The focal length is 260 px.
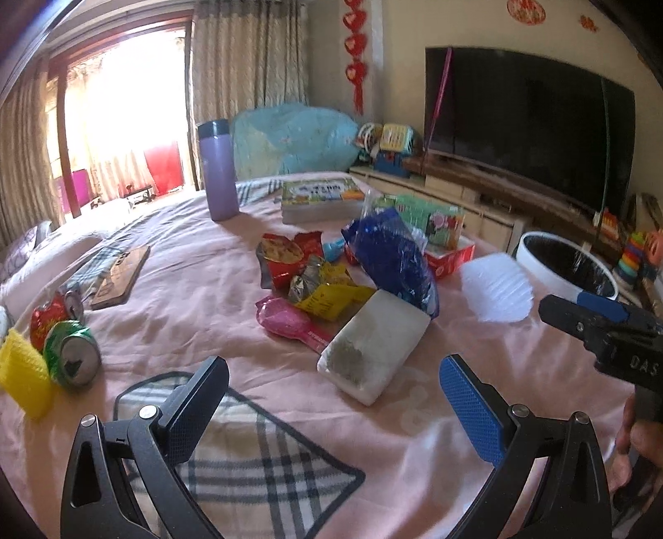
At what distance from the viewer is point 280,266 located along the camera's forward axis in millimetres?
278

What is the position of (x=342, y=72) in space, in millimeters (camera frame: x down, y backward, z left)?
(-1765, -1638, -70)

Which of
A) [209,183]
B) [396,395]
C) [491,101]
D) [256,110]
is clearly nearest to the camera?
[396,395]

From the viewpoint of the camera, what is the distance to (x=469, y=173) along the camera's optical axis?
1074mm

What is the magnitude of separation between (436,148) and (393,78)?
68.1 cm

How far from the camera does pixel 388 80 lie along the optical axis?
140.3 cm

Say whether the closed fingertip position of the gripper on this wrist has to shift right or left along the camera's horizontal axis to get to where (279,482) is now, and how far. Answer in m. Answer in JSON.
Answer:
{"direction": "left", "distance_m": 0.035}

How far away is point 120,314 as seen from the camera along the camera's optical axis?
0.256 m

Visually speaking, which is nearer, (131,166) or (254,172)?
(254,172)

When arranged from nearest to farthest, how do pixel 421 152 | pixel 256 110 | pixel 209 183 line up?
pixel 209 183 → pixel 421 152 → pixel 256 110

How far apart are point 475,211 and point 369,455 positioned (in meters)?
1.135

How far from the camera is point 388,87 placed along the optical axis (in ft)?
4.714

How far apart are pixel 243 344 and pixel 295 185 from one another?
1.427 ft

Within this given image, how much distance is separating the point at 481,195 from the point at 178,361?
50.96 inches

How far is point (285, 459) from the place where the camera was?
0.468ft

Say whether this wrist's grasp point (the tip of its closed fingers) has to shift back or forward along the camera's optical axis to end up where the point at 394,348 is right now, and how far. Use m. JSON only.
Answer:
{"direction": "forward", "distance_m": 0.058}

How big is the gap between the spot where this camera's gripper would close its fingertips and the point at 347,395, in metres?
0.075

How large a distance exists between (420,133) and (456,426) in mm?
1734

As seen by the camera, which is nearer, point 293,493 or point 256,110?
point 293,493

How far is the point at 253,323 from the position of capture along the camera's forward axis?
0.842 feet

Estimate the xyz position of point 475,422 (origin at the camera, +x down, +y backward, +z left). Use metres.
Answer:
(0.048, -0.071, -0.049)

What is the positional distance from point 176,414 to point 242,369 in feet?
0.499

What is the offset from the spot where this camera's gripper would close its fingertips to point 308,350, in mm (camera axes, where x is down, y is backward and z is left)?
(24, -96, 22)

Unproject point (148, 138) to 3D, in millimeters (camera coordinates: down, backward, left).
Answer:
(-1594, -1963, 2042)

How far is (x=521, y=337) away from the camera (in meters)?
0.224

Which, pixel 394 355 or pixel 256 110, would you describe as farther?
pixel 256 110

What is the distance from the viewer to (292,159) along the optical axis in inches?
58.63
